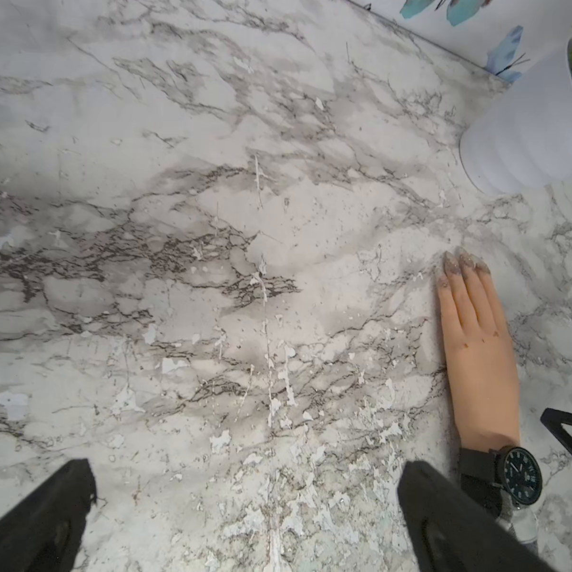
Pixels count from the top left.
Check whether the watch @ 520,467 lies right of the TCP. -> Yes
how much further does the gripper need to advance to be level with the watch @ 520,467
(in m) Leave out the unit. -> 0.111
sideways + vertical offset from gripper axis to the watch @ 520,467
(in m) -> right 0.228, then down 0.151
